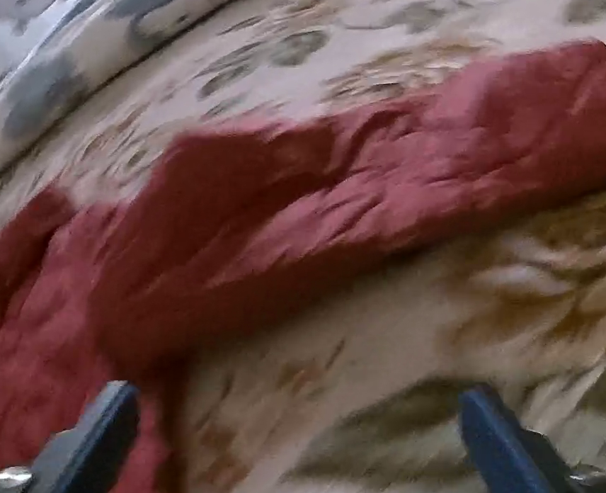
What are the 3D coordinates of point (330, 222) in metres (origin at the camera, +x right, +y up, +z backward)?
(0.015, 0.013, -0.234)

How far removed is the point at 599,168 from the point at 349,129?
16.1cm

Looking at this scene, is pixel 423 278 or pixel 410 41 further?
pixel 410 41

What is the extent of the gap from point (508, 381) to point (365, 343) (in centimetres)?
7.3

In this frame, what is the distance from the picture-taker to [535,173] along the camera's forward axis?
0.663 feet

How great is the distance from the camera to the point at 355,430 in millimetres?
184

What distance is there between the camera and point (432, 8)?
400mm

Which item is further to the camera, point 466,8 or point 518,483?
point 466,8

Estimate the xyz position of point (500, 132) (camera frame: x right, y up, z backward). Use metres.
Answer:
(0.110, 0.064, -0.220)

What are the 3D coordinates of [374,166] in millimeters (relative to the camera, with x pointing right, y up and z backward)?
(42, 47, -253)

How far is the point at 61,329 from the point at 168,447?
149 millimetres

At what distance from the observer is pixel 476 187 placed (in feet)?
0.690

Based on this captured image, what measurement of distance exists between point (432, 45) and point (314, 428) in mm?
338

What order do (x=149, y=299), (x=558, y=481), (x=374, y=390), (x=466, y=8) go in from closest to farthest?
(x=558, y=481), (x=374, y=390), (x=149, y=299), (x=466, y=8)

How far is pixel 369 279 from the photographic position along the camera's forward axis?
9.14 inches

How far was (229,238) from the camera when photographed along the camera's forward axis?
255mm

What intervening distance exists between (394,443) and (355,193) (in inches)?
5.31

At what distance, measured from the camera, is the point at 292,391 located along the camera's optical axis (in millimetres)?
213

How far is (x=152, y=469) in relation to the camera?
19.6 cm

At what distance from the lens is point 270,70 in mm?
465

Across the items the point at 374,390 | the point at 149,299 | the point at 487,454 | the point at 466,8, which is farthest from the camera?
the point at 466,8

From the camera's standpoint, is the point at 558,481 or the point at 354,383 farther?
the point at 354,383

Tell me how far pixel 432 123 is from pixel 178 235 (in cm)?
17.1
